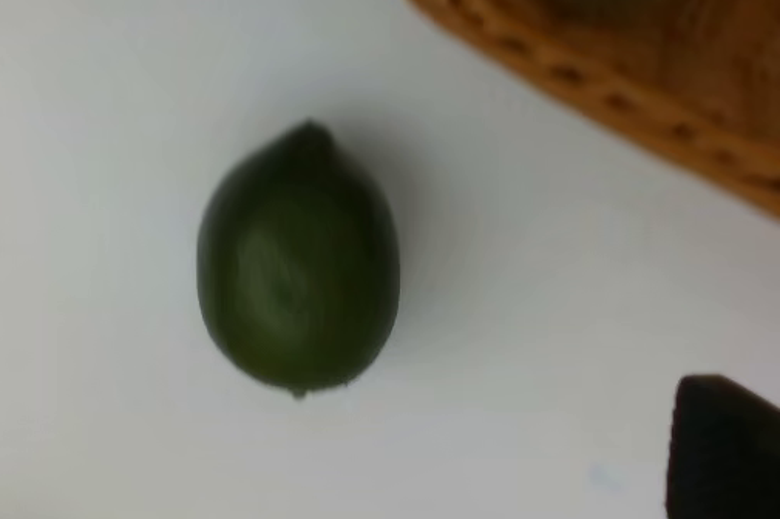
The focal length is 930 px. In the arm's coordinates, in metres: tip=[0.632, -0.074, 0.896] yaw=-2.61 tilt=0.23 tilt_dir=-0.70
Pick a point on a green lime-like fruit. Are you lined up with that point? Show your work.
Green lime-like fruit: pixel (300, 260)
Going straight down, the gripper lands at: (335, 246)
Gap right in the image ≈ -0.008 m
Gap up in the image ≈ -0.003 m
Image right, in the arm's axes = (cos(yaw), sin(yaw)) = (cos(-2.61), sin(-2.61)) = (-0.862, -0.507)
Image up, in the arm's axes = (-sin(yaw), cos(yaw)) = (0.507, -0.862)
Move = gap right · image right + gap up · image up = -0.008 · (-0.862, -0.507) + (-0.003) · (0.507, -0.862) = (0.005, 0.007) m
Goal = tip + move = (0.632, -0.074) + (0.005, 0.007) = (0.637, -0.067) m
Length of the move = √(0.005² + 0.007²) = 0.009 m
Lined up (within 0.02 m)? 0.009 < 0.02, so yes
